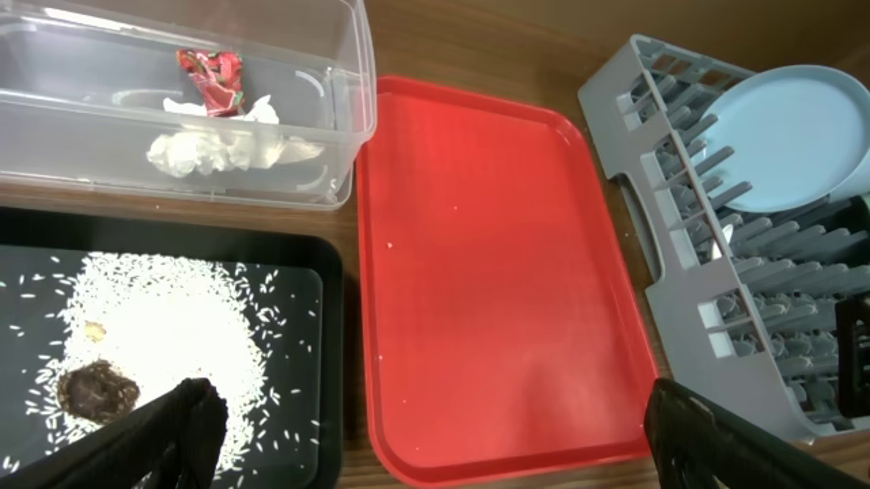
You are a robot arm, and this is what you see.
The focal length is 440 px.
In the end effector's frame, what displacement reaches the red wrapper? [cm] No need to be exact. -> 20 cm left; 4 cm up; 36 cm forward
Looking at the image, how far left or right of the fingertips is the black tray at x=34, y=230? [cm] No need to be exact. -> 27 cm left
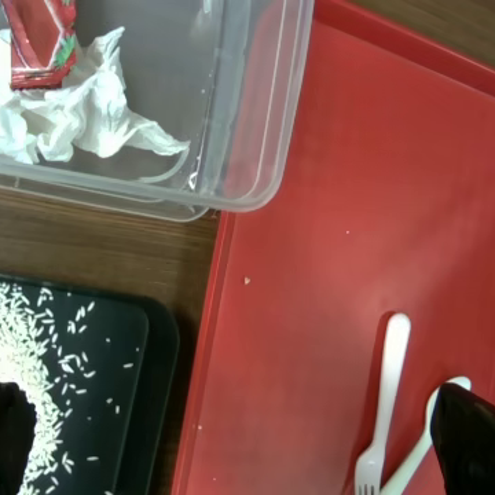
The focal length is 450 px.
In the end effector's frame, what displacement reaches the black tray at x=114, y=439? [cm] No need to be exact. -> 7 cm left; 16 cm down; 13 cm forward
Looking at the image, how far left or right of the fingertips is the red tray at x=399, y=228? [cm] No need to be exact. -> 13 cm right
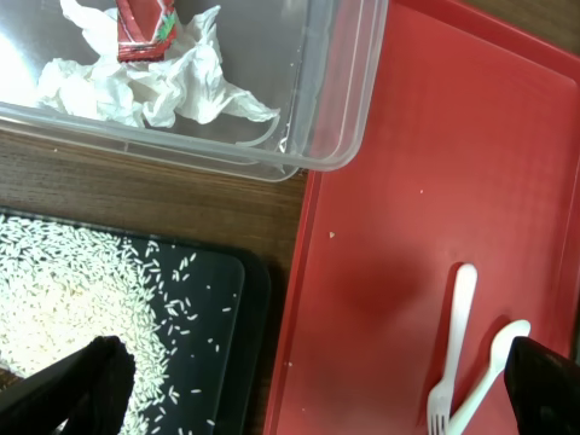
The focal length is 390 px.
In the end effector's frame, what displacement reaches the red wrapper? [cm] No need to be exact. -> 9 cm left; 8 cm up; 16 cm forward
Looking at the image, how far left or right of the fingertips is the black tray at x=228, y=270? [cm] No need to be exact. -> 6 cm left
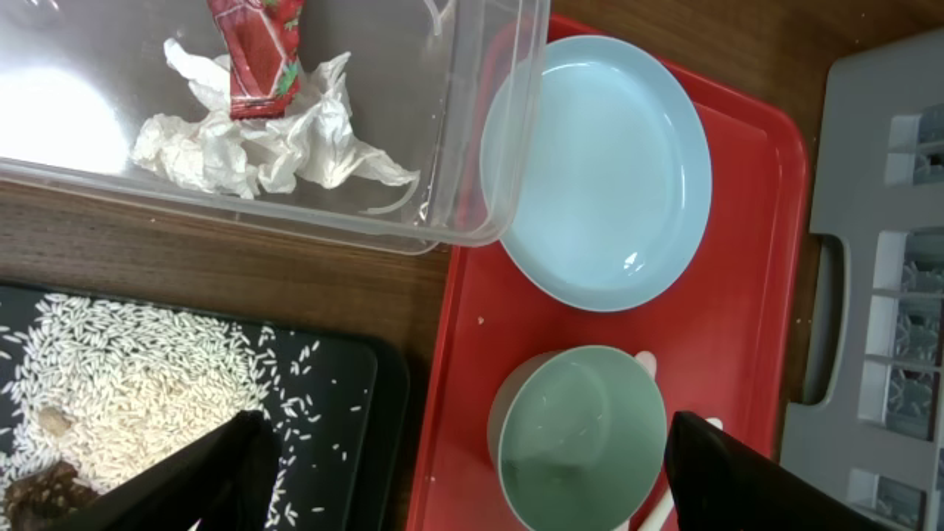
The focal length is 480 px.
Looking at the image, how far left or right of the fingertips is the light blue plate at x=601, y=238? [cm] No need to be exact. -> 9 cm right
